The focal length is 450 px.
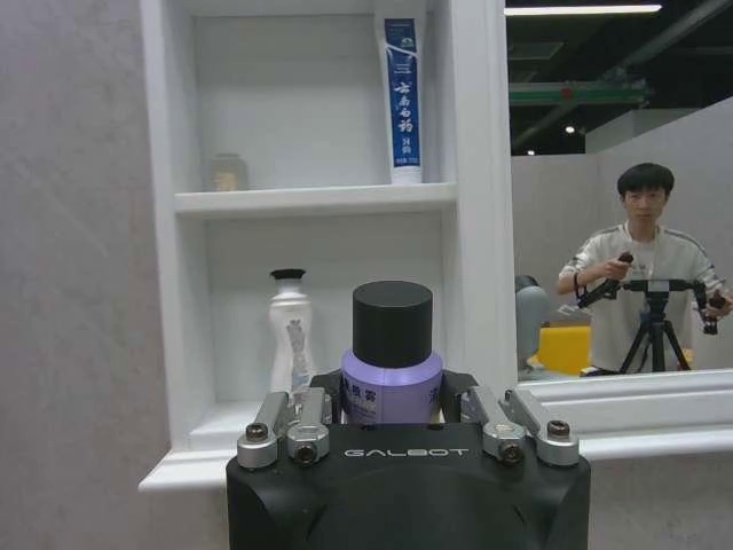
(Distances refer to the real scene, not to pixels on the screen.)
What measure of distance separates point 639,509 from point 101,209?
2.374ft

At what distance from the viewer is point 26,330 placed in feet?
1.659

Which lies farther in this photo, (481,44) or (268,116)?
(268,116)

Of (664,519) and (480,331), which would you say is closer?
(480,331)

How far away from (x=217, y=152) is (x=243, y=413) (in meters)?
0.281

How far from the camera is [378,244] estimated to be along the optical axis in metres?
0.511

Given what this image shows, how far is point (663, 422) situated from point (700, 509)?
232 mm

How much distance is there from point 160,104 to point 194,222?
0.378 feet

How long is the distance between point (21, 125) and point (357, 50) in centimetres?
38.2

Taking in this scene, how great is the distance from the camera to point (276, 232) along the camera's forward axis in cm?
50.5

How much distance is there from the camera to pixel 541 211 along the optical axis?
457mm

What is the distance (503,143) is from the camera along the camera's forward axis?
0.403 meters

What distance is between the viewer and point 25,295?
0.504 meters

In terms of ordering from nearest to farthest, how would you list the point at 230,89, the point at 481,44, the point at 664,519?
the point at 481,44 < the point at 230,89 < the point at 664,519

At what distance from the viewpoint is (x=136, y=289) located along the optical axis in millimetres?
507

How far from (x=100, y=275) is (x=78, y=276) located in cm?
2.5

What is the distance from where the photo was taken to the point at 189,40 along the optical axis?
46.3cm

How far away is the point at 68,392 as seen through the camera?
0.510m

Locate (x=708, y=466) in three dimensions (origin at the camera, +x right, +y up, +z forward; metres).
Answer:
(0.412, -0.225, 0.543)

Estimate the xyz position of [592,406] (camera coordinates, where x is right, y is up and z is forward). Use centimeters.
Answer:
(20.6, -11.4, 41.2)

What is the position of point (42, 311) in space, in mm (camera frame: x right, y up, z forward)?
(-368, -33, 505)

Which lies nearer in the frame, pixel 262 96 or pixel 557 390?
pixel 557 390

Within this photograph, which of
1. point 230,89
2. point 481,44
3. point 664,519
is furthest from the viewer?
point 664,519
